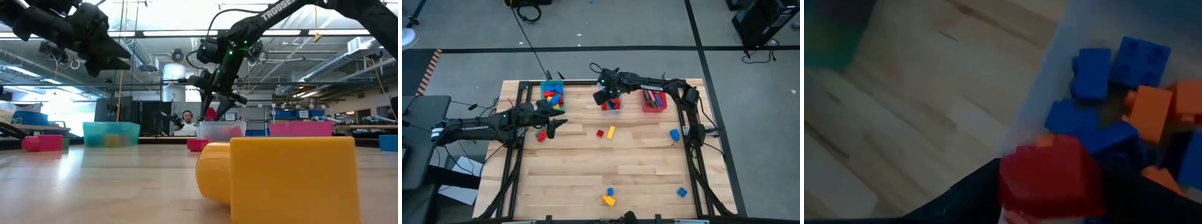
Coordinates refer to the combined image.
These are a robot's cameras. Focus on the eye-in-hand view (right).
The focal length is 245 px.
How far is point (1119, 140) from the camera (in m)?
0.129
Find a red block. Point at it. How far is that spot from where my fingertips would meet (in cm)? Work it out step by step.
Where the fingertips would meet: at (1055, 168), depth ≈ 10.9 cm
Red block: at (1050, 176), depth ≈ 8.4 cm
Ahead = object depth - fingertip depth = 8.4 - 10.9 = -2.5 cm
Right of the fingertips ≈ -0.4 cm
Down from the fingertips ≈ -0.1 cm
Total distance = sqrt(ahead^2 + right^2 + down^2) = sqrt((-2.5)^2 + (-0.4)^2 + (-0.1)^2) = 2.5 cm
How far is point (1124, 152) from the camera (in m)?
0.134
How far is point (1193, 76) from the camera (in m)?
0.166
